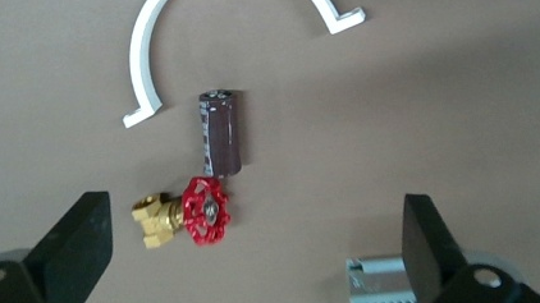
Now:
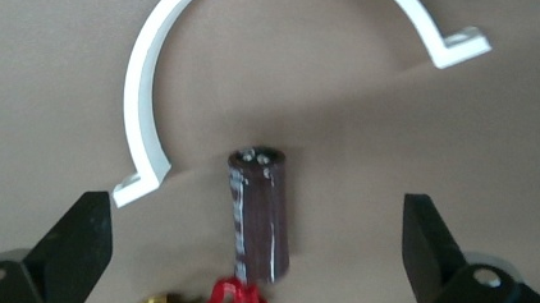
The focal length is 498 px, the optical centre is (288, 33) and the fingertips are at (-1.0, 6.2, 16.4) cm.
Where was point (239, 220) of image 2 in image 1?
[206, 134]
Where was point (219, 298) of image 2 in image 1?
[193, 186]
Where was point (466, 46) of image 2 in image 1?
[349, 19]
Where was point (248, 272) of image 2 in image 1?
[213, 170]
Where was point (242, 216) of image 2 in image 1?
[208, 132]
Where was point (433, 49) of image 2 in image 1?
[328, 21]
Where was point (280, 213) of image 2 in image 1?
[234, 132]
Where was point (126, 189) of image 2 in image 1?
[132, 116]
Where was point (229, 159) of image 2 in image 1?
[200, 97]
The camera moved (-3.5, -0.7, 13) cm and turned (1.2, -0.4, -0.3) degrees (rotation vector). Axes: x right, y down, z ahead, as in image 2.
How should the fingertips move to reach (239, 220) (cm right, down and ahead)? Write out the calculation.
Same point in image 1: (206, 134)
Lens distortion: small
With the camera's turn undone = (206, 134) rotated by (-1.2, 0.4, 0.3) degrees = (209, 144)
Parallax in y = 144 - 220 = -76 px
Pixels from centre = 144 - 33 = 111 px
Depth = (focal length * move down - pixels from centre * move ahead) / parallax = (498 * (-0.7) - 111 * 13) / (-76) = (-348.6 - 1443) / (-76) = -1791.6 / (-76) = 23.6 cm
Right of the camera = (x - centre x) * depth / focal length = (239 - 288) * 23.6 / 498 = -2.3 cm
Down from the camera = (y - centre y) * depth / focal length = (220 - 33) * 23.6 / 498 = 8.9 cm
From the fingertips = (right, down, depth) - fingertips = (-2.3, 8.9, 23.6) - (-1.0, 6.2, 16.4) = (-1.3, 2.7, 7.2) cm
Would the fingertips close on that exact spot? no
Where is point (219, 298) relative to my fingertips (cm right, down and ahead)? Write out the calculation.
Same point in image 1: (193, 186)
Lens distortion: small
With the camera's turn undone = (193, 186) rotated by (-1.2, 0.4, 0.3) degrees = (195, 197)
Parallax in y = 197 - 298 = -101 px
Pixels from centre = 197 - 33 = 164 px
Depth = (focal length * move down - pixels from centre * move ahead) / parallax = (498 * (-0.7) - 164 * 13) / (-101) = (-348.6 - 2132) / (-101) = -2480.6 / (-101) = 24.6 cm
Right of the camera = (x - centre x) * depth / focal length = (219 - 288) * 24.6 / 498 = -3.4 cm
Down from the camera = (y - centre y) * depth / focal length = (298 - 33) * 24.6 / 498 = 13.1 cm
From the fingertips = (right, down, depth) - fingertips = (-3.4, 13.1, 24.6) - (-1.0, 6.2, 16.4) = (-2.4, 6.9, 8.2) cm
Would the fingertips close on that exact spot? no
